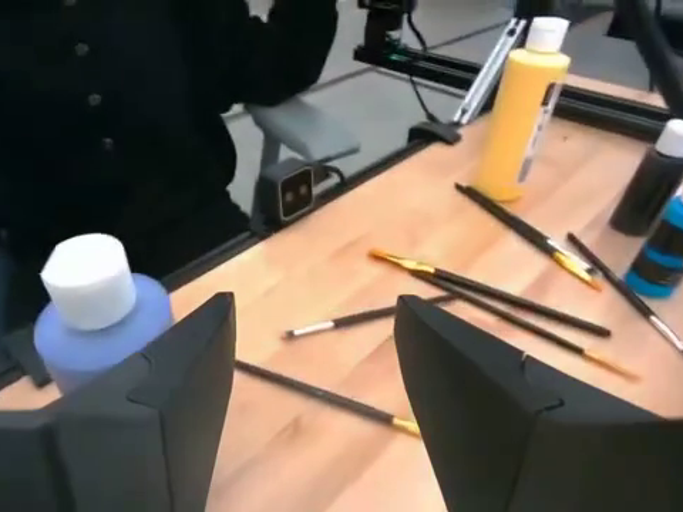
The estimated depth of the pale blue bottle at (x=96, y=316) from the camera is 6 inches.
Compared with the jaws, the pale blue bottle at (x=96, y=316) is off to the left.
